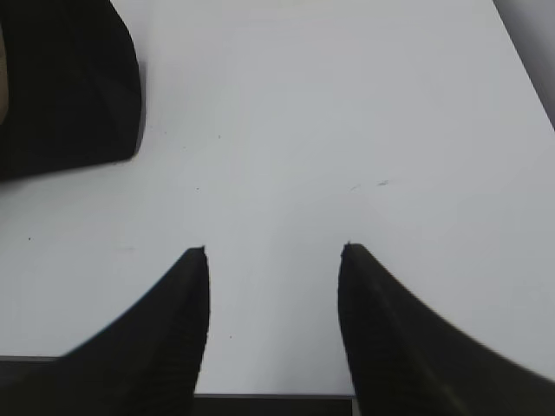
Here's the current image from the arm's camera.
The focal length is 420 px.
**Camera-to-point at (75, 224) range? A rough figure will do.**
375 mm

**Depth check: is the point at (223, 35) in front of the point at (494, 224) from the camera's point of view?**
No

**Using depth, how far is the point at (53, 135) from the point at (75, 224)? A rough figure will do.**
84 mm

**From the point at (53, 152), how far is the point at (223, 35)? A rough figure will do.**
233 mm

**Report the depth value at the point at (135, 182). A rough figure will do.**
397 mm

